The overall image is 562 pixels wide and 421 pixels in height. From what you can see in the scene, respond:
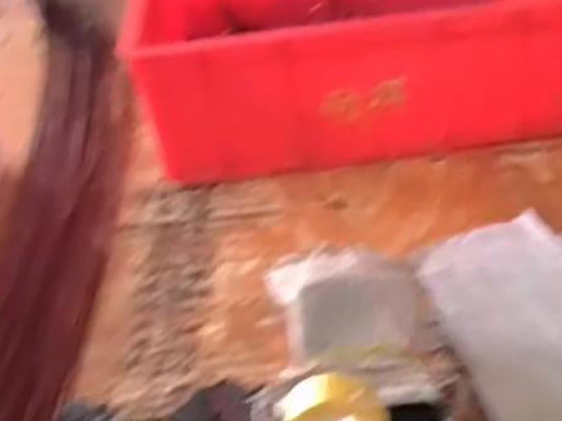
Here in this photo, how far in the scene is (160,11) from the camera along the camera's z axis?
0.88 metres

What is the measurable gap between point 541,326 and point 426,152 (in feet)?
0.79

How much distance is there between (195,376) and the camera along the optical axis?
624 millimetres

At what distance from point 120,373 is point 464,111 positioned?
1.215 feet

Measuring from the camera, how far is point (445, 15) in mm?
704

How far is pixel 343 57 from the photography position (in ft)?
2.39

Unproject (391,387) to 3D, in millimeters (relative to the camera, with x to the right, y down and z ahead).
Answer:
(57, 91, 429)

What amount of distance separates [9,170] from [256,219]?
27.1 centimetres

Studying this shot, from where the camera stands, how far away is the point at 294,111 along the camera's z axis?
2.483 ft

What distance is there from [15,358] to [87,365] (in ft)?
0.18

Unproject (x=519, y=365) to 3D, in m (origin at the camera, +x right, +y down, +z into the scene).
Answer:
(0.164, 0.107, 0.568)

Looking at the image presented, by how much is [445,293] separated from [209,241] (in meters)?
0.21

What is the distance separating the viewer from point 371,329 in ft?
1.55

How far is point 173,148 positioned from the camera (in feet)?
2.55

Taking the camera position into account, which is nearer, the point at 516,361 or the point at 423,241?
the point at 516,361

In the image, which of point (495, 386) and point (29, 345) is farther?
point (29, 345)

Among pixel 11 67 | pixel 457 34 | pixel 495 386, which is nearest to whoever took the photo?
pixel 495 386

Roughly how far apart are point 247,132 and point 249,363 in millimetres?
233

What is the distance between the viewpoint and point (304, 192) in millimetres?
765

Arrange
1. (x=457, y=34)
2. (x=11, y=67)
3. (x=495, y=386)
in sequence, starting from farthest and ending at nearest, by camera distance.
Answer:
(x=11, y=67) → (x=457, y=34) → (x=495, y=386)

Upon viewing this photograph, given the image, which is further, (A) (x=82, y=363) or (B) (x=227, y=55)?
(B) (x=227, y=55)

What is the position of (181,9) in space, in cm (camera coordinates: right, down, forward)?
(-10.4, -21.1, 88.9)

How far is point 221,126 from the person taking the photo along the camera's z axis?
0.76m
